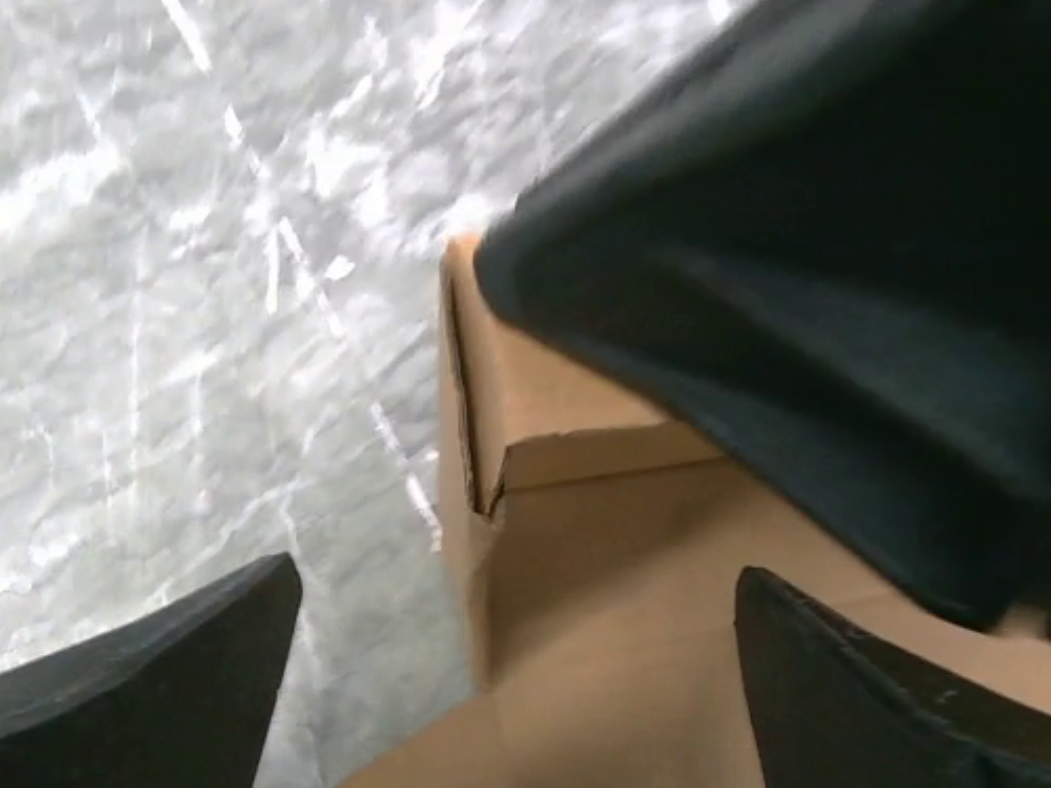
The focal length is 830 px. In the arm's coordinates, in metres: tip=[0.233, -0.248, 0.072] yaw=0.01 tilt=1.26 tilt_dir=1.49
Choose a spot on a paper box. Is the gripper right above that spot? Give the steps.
Paper box: at (591, 671)
Going straight down, the gripper lands at: (463, 638)
Offset right in the picture ≈ 0.032 m
Offset up in the picture ≈ -0.006 m
Picture right, in the arm's axes = (cos(yaw), sin(yaw)) = (cos(0.01), sin(0.01)) = (1.000, 0.010)
Picture up, in the arm's axes = (-sin(yaw), cos(yaw)) = (-0.010, 1.000)
Move = offset right × picture right + offset up × picture up = 0.032 × (1.000, 0.010) + (-0.006) × (-0.010, 1.000) = (0.032, -0.006) m
Target = tip + move = (0.233, -0.248) + (0.032, -0.006) = (0.265, -0.254) m
Distance to move = √(0.032² + (-0.006)²) = 0.033 m
Lined up (within 0.02 m)? 0.033 ≥ 0.02, so no
